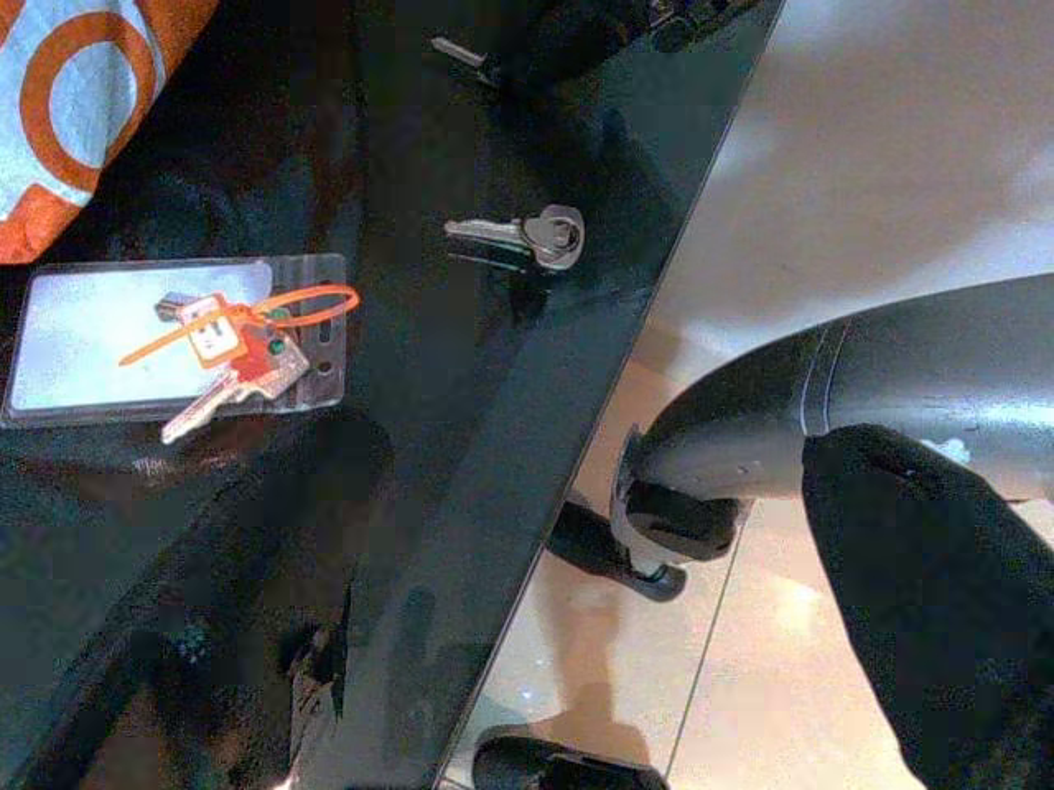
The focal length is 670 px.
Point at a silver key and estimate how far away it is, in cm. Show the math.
Pixel: (550, 237)
Edges: (455, 238), (583, 238)
Span in pixels = 583 - 455 = 128 px
True span ≈ 5.1 cm
Distance from the camera = focal length * true span / span in pixels = 670 * 5.1 / 128 = 26.7 cm
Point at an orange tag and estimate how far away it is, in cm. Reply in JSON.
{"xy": [218, 341], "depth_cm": 20.2}
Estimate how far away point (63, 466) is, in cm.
21.5
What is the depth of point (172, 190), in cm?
25.6
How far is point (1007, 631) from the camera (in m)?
0.06
